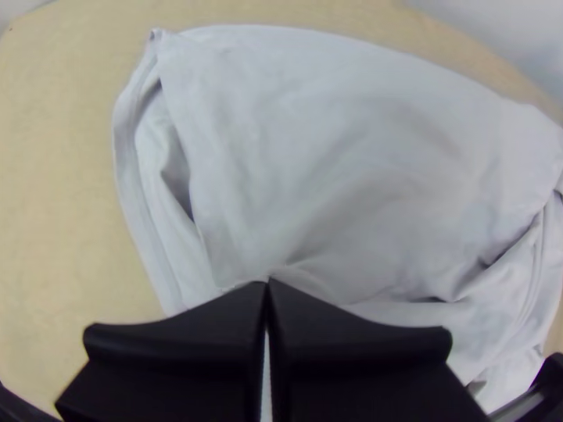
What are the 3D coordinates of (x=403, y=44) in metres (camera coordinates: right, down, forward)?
(0.136, -0.181, 0.233)

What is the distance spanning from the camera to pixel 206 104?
18.9cm

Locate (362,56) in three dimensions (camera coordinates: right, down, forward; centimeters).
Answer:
(7.9, -14.7, 22.0)

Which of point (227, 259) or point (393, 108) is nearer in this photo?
point (227, 259)

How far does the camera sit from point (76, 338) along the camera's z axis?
158mm

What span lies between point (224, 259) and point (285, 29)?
0.21m

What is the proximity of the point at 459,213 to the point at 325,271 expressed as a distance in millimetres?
141

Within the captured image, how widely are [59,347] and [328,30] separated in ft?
1.28

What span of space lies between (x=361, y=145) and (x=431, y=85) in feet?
0.41

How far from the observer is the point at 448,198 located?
0.21 meters

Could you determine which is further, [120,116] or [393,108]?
[393,108]

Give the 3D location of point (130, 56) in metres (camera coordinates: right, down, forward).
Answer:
(-0.137, -0.145, 0.192)

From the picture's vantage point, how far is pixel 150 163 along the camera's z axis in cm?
18.0

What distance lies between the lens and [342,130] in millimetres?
203

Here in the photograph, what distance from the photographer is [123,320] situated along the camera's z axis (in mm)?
168

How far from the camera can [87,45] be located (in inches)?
7.38

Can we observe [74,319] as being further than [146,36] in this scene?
No

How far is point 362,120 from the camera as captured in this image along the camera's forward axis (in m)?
0.21

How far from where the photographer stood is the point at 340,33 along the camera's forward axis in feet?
0.73

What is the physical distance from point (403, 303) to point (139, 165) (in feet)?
0.77

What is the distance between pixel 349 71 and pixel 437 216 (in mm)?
149
